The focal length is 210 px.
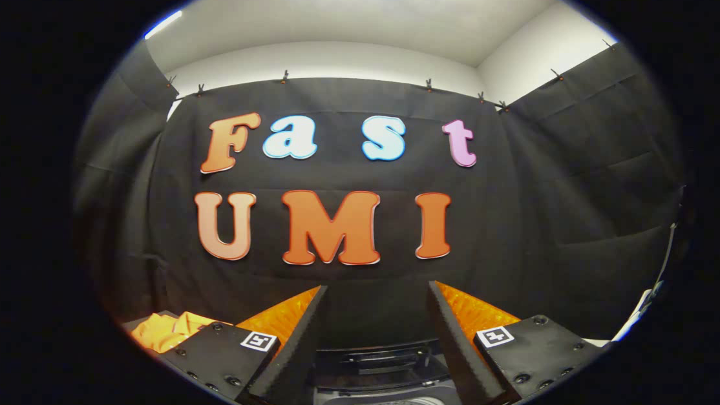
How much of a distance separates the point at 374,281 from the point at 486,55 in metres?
2.894

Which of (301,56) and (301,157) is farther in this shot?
(301,56)

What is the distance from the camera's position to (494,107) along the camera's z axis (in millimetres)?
1174

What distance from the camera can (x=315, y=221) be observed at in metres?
0.770

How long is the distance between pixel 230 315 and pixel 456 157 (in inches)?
54.26

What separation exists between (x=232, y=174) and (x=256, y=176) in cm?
12.3

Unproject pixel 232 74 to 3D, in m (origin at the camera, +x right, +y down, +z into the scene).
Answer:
(-0.976, -1.066, 1.063)

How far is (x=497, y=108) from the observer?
48.08 inches

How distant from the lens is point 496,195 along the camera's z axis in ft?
3.024

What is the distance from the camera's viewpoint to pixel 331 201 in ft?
2.625

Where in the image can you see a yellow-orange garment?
(166, 329)

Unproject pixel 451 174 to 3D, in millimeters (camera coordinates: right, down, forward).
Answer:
(423, -152, 912)

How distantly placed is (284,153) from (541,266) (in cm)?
138.5

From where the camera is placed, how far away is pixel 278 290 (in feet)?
2.343

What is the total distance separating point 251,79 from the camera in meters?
1.068

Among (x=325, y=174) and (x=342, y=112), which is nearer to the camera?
(x=325, y=174)

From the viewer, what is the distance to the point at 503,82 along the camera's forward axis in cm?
144.6

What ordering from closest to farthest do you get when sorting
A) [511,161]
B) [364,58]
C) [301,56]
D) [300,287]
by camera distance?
[300,287], [511,161], [301,56], [364,58]
